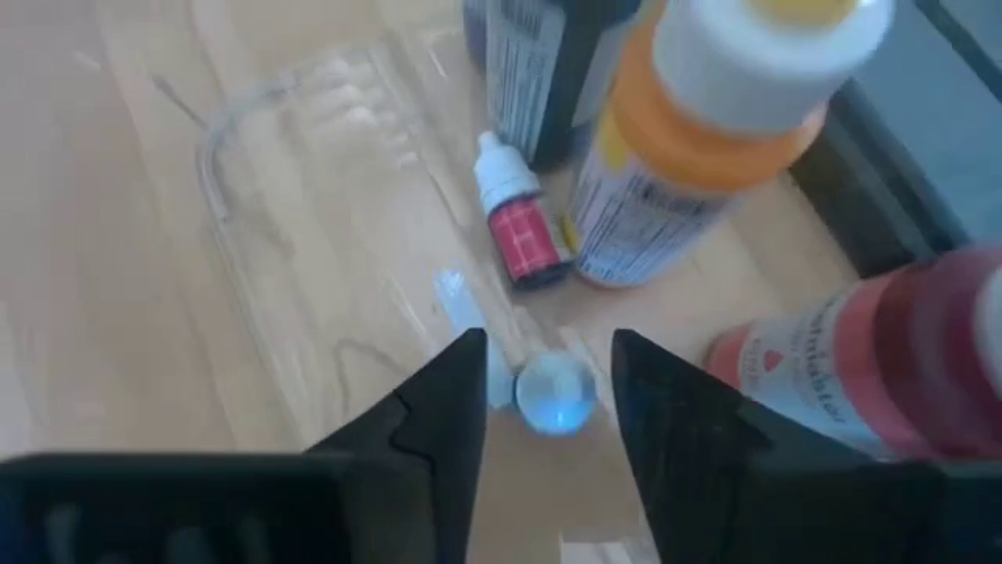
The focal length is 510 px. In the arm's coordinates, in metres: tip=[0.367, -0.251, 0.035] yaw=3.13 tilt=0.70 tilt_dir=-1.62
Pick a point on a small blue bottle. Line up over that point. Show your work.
Small blue bottle: at (551, 390)
Where the gripper would land: (546, 373)
Gap right in the image ≈ 0.001 m
Gap up in the image ≈ -0.004 m
Image right, in the arm's axes = (cos(yaw), sin(yaw)) = (cos(3.13), sin(3.13)) = (-1.000, 0.012)
Image up, in the arm's axes = (-sin(yaw), cos(yaw)) = (-0.012, -1.000)
Move = gap right × image right + gap up × image up = 0.001 × (-1.000, 0.012) + (-0.004) × (-0.012, -1.000) = (-0.001, 0.004) m
New position = tip + move = (0.367, -0.251) + (-0.001, 0.004) = (0.366, -0.247) m
Length of the move = √((-0.001)² + 0.004²) = 0.004 m
Already lined up (within 0.02 m)? 0.004 < 0.02, so yes
